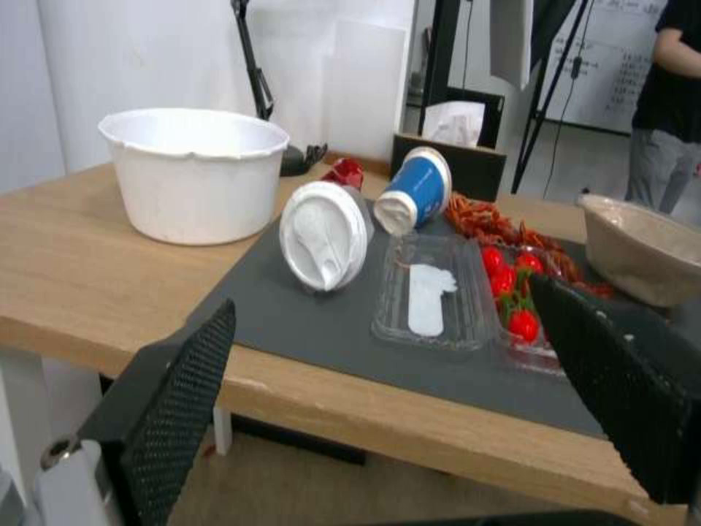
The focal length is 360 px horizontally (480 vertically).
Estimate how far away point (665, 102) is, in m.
1.770
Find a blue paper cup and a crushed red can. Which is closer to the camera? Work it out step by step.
Blue paper cup: pixel (417, 194), depth: about 51.6 cm
Crushed red can: pixel (347, 170), depth: about 58.9 cm
Compare the depths: 51.6 < 58.9
Closer to the camera: blue paper cup
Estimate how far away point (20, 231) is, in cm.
41.1
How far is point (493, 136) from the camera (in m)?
2.534
